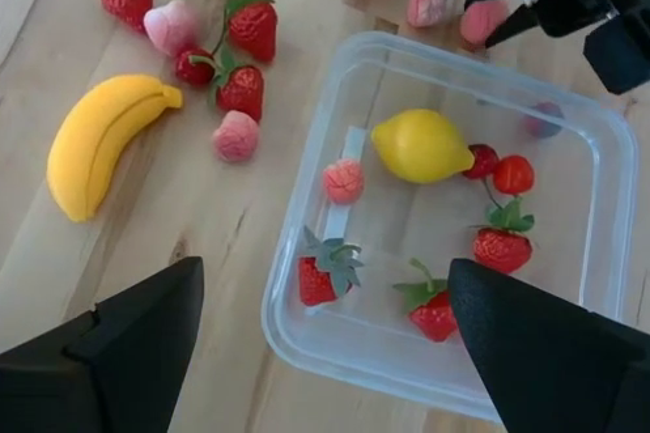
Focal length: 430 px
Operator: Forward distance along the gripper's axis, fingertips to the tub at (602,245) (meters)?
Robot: Roughly 0.160 meters.
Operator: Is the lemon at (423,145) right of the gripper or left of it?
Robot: Right.
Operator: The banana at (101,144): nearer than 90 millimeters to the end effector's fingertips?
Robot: No.
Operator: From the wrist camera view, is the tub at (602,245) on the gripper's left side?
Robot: No.
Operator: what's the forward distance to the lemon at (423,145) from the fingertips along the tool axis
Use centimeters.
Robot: Roughly 13.9 centimeters.
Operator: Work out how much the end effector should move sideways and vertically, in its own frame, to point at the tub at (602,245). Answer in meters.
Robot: Right 0.200 meters, then down 0.069 meters.
